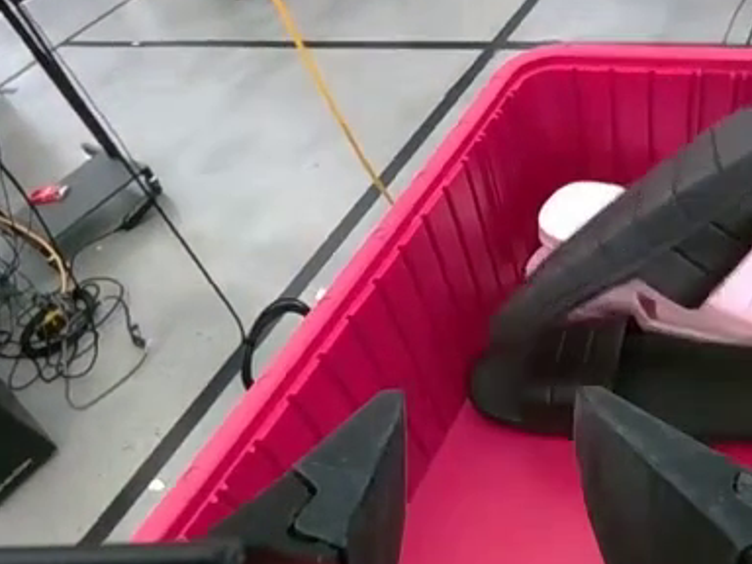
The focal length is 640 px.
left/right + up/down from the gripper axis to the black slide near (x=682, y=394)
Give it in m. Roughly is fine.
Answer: 0.18 metres right, 0.17 metres down.
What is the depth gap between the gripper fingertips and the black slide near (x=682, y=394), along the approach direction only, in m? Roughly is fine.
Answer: About 0.33 metres.
